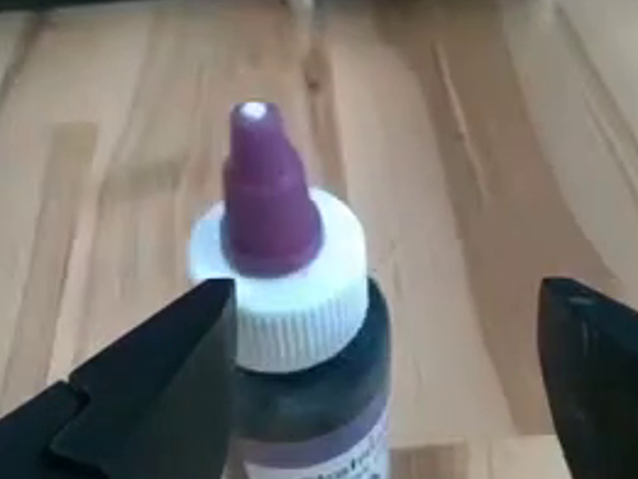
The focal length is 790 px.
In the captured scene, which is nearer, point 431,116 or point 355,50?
point 431,116

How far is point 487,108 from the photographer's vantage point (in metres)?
0.279

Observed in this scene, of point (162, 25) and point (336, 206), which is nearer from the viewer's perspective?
point (336, 206)

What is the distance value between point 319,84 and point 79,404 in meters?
0.235

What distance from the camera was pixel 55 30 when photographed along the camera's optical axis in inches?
12.90

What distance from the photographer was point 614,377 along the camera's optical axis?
0.084 metres

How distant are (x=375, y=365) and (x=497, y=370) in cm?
9.0

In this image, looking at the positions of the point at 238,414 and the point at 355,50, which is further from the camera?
the point at 355,50

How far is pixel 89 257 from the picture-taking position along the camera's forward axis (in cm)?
24.3

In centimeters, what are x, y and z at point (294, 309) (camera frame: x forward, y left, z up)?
(11.4, 0.3, -1.0)

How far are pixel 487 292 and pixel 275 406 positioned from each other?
118 mm

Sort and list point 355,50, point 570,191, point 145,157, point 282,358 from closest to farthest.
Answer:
point 282,358 < point 570,191 < point 145,157 < point 355,50

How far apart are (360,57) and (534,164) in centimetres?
8.4

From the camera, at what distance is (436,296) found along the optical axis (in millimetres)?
226

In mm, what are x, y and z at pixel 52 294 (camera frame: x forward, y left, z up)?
(235, 78, -16)

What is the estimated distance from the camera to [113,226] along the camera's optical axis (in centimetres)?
25.1

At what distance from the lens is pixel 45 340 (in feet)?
0.735

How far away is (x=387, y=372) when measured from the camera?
0.137 meters

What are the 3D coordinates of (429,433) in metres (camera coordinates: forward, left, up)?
(0.200, -0.027, -0.048)

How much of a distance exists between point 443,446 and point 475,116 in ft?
0.409

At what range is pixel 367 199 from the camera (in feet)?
0.830

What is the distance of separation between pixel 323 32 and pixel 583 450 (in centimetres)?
24.8

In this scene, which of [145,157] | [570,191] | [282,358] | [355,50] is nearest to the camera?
[282,358]
